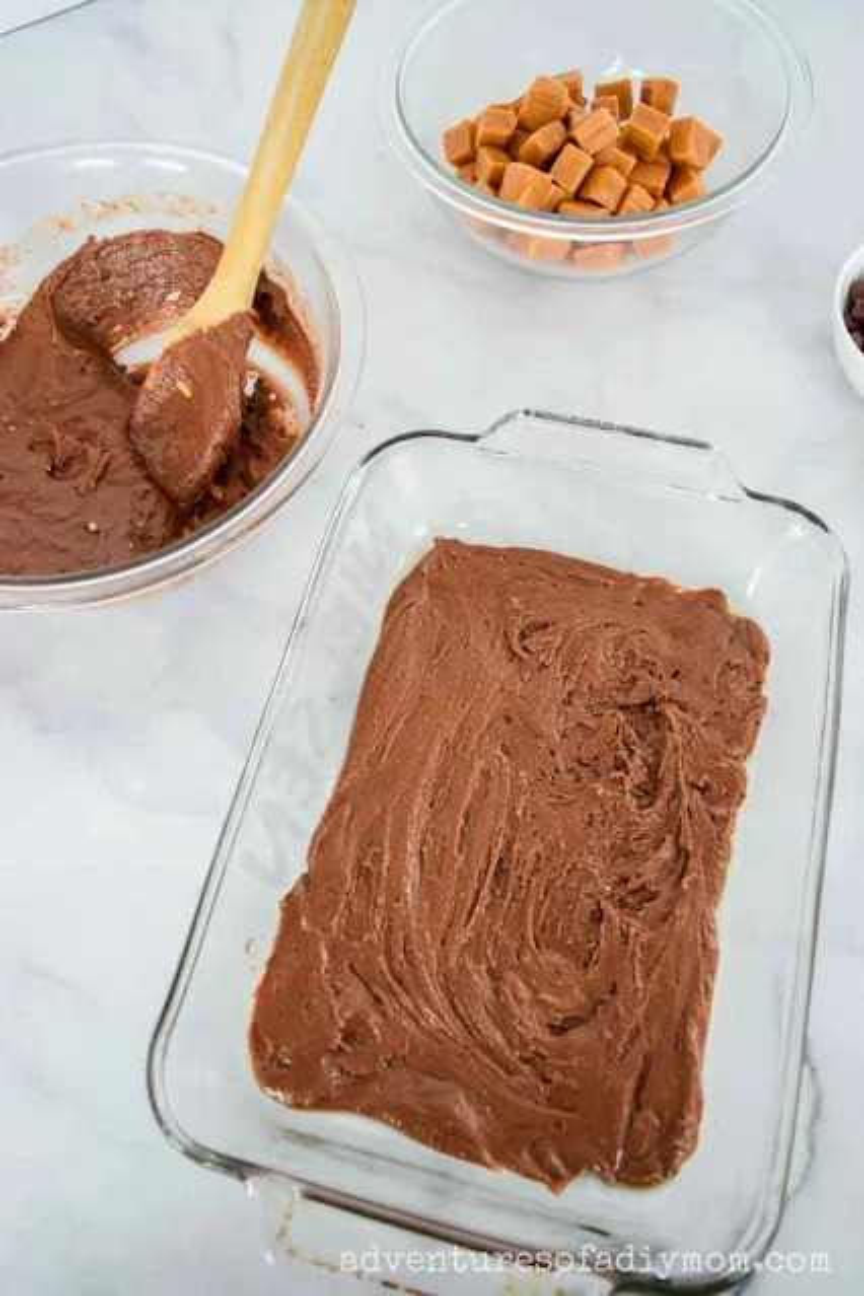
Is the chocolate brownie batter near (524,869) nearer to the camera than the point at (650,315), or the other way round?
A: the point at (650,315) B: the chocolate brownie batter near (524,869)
B: the chocolate brownie batter near (524,869)
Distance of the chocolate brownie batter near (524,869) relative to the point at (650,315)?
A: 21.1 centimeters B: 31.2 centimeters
B: 31.2 centimeters
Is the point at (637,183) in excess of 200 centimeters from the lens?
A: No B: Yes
A: No
